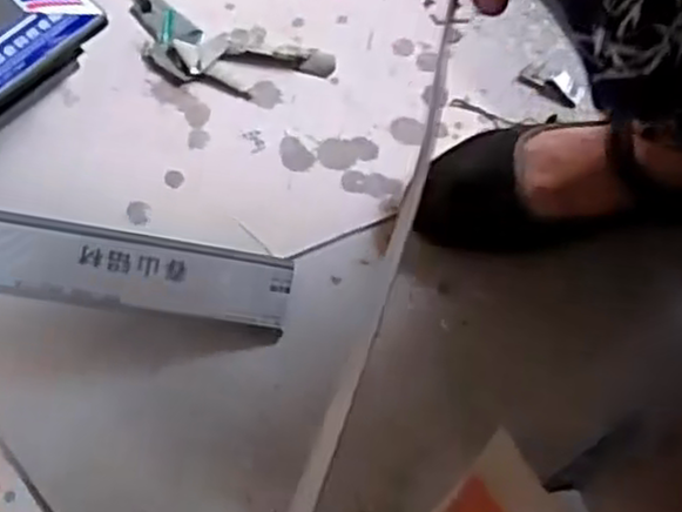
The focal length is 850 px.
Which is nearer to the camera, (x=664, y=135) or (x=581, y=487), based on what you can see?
(x=664, y=135)

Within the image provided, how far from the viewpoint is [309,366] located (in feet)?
1.907

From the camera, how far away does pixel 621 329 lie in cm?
61.5

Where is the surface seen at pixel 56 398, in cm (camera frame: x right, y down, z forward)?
(-18.6, 9.4, 53.7)

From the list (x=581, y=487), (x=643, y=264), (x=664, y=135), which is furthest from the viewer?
(x=643, y=264)

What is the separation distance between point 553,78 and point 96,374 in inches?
16.16

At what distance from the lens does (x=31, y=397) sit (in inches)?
20.92

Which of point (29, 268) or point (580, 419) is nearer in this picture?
point (29, 268)

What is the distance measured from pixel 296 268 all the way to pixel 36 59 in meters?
0.234

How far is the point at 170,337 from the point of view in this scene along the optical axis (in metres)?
0.563

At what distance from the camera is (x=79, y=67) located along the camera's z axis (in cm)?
65.4

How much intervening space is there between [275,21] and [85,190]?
213mm

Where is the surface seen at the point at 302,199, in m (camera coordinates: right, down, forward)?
(-0.030, -0.042, 0.631)

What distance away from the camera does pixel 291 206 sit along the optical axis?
0.628 meters

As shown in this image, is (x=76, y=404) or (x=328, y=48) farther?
(x=328, y=48)

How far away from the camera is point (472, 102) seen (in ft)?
2.204

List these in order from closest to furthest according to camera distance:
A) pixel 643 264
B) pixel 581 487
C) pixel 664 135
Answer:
pixel 664 135 → pixel 581 487 → pixel 643 264

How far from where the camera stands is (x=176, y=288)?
1.848 feet

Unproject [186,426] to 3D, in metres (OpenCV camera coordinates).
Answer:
(-0.104, 0.114, 0.559)

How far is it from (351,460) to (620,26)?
30.8 cm

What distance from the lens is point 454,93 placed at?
676 mm

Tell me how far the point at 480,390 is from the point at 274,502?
0.159 meters

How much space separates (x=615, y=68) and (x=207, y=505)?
1.163 ft
